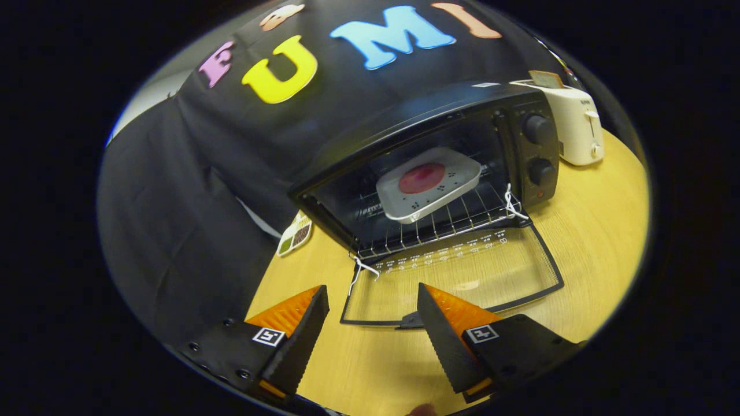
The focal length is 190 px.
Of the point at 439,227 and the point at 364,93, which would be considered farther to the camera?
the point at 364,93

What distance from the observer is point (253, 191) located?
736 millimetres

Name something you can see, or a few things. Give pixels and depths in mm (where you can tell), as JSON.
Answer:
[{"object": "white toaster", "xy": [575, 124]}, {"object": "red food", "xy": [428, 182]}, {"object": "toaster oven door", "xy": [457, 277], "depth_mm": 203}, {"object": "counter", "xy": [595, 231]}]

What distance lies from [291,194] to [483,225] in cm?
23.2

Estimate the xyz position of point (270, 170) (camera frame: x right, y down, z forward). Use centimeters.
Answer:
(-42.6, -18.7, 65.8)

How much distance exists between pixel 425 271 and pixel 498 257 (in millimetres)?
100

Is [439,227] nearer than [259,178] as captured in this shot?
Yes

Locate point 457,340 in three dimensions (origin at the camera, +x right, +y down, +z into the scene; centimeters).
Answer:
(3.9, 7.2, 6.0)

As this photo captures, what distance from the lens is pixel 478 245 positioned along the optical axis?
219mm

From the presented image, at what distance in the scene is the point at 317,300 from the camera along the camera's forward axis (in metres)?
0.11

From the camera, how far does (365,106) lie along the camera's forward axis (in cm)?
46.8

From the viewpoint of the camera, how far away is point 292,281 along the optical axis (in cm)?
35.5

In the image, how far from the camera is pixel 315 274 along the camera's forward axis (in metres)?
0.34

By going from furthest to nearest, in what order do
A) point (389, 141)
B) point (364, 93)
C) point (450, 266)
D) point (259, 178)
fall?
point (259, 178) → point (364, 93) → point (450, 266) → point (389, 141)

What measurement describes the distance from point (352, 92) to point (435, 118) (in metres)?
0.44

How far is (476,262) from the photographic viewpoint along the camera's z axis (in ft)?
0.67

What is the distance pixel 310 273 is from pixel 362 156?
30.0 cm

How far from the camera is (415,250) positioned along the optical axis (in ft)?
0.90
